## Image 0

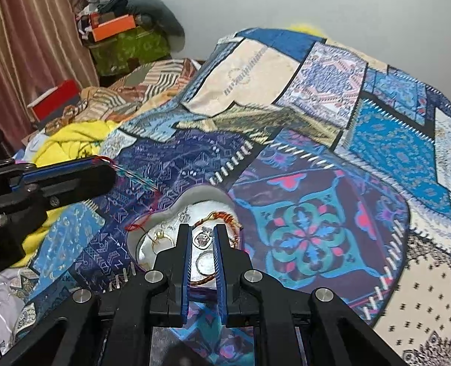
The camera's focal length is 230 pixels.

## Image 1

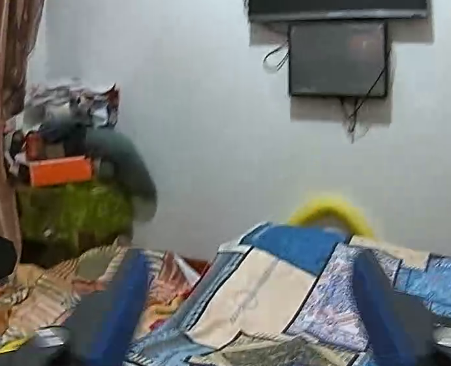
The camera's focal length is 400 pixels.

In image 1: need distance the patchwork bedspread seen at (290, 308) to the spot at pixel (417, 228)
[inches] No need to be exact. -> 37 in
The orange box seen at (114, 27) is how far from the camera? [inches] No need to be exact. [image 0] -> 42 in
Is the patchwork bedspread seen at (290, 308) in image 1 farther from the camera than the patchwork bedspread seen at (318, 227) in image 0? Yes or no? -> yes
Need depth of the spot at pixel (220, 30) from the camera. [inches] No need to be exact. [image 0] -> 50 in
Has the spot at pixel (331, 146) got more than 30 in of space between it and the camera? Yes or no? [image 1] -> yes
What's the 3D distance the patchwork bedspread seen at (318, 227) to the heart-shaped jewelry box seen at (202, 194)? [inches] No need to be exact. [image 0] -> 4 in
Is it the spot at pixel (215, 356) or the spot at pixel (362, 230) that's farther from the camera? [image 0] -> the spot at pixel (362, 230)
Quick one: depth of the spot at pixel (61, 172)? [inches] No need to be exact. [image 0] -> 4 in
